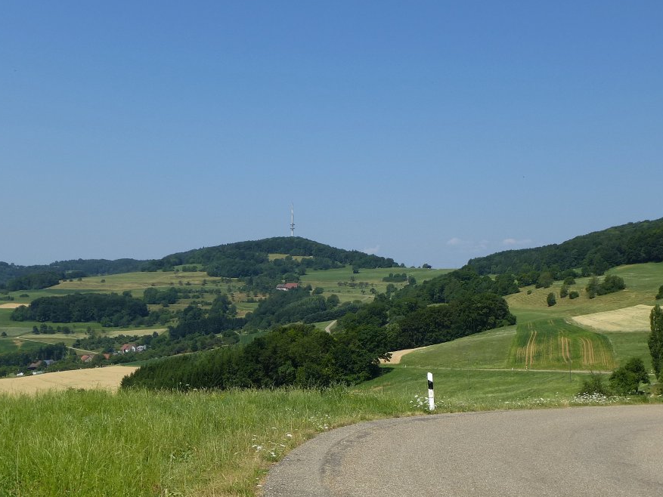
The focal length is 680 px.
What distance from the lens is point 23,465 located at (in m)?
6.85

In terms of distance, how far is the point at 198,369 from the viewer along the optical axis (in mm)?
68927

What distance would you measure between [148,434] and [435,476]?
12.6ft

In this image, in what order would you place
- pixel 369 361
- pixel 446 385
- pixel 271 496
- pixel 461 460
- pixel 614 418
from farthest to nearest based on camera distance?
1. pixel 369 361
2. pixel 446 385
3. pixel 614 418
4. pixel 461 460
5. pixel 271 496

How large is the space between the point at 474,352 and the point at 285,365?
2378cm

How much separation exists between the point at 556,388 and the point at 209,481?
150 ft

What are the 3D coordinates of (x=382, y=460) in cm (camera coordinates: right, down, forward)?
(62, 255, 813)

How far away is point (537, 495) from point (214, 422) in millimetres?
5596

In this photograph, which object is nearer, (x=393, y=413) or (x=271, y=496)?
(x=271, y=496)

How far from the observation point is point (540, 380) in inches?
2249

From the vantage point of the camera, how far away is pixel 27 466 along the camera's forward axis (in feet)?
22.3

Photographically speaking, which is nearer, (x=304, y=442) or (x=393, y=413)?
(x=304, y=442)

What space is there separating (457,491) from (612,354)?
65.2 m

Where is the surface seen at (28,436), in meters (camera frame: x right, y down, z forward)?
(-3.73, 2.31, 8.39)

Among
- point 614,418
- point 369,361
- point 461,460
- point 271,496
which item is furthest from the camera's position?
point 369,361

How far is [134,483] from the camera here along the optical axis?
254 inches

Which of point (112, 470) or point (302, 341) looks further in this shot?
point (302, 341)

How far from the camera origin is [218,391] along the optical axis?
52.4ft

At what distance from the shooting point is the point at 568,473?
744 centimetres

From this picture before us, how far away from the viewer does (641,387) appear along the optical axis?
3621cm

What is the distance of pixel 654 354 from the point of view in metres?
48.3

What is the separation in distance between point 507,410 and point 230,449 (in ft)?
25.0

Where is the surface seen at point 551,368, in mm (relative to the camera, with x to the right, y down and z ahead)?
(21747, 11935, 66513)
